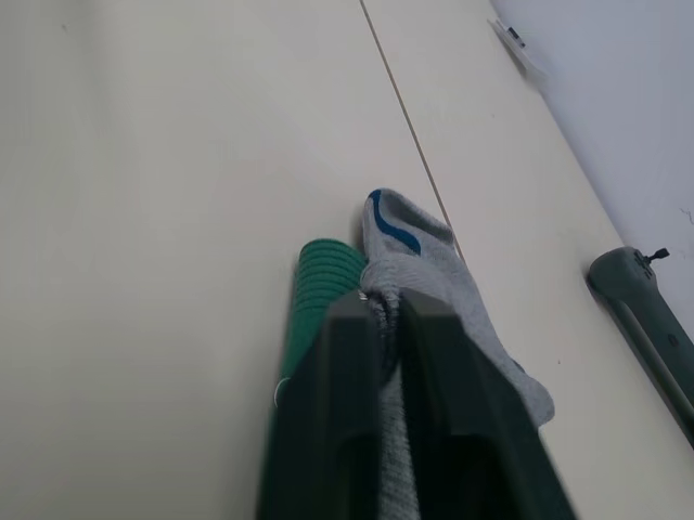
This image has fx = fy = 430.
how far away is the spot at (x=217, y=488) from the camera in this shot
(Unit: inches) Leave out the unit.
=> 4.1
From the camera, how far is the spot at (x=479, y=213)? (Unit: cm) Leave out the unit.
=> 29.3
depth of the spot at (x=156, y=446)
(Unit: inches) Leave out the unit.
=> 3.9
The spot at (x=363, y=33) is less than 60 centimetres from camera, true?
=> yes
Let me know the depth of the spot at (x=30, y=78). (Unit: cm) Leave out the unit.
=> 12.0
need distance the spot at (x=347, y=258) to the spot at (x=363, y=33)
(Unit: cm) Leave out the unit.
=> 22.8
